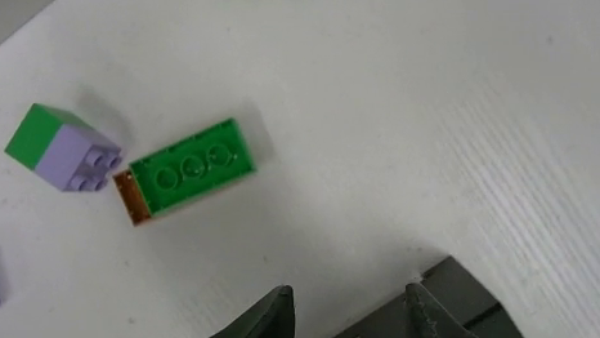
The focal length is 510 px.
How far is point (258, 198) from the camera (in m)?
0.296
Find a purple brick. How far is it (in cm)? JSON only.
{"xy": [79, 159], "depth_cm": 26.8}
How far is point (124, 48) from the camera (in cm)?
29.3
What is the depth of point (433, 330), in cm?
10.4
